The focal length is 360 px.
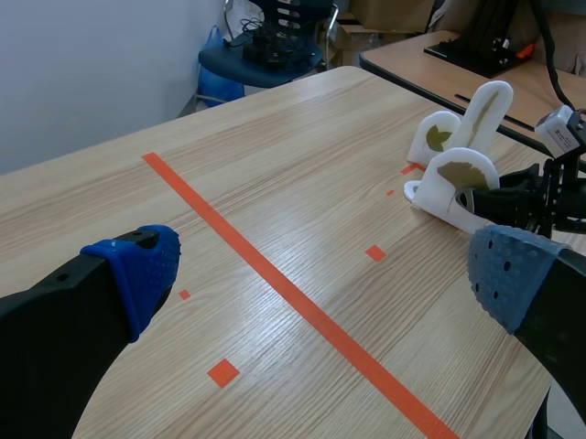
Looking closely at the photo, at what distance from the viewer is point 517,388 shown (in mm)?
326

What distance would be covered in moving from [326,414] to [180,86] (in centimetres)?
176.3

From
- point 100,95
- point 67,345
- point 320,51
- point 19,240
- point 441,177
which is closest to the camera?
point 67,345

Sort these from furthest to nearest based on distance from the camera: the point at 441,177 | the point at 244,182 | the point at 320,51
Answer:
the point at 320,51
the point at 244,182
the point at 441,177

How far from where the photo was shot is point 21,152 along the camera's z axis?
91.6cm

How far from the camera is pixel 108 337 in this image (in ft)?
0.283

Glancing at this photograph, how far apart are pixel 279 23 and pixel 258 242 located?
1.607m

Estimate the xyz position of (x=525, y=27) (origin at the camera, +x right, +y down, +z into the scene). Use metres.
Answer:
(0.624, -0.545, 0.972)

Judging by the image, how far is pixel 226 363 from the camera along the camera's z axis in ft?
1.036

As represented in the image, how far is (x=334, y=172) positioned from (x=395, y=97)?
30.9 cm

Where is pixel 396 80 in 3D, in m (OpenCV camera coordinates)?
(0.226, -0.331, 0.809)

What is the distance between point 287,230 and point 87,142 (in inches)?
40.10

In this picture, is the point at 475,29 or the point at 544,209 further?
the point at 475,29

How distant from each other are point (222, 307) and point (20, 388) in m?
0.298

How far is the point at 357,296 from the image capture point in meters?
0.379

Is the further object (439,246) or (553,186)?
(439,246)

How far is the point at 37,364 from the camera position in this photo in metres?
0.065

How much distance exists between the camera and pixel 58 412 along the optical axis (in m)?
0.071

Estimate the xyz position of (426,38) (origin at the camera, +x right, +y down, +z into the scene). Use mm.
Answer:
(376, -548, 1036)

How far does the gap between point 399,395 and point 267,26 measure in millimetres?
1776

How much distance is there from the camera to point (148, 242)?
0.099 m

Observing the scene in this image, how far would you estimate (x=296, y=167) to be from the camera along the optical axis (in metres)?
0.527

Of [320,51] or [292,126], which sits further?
[320,51]
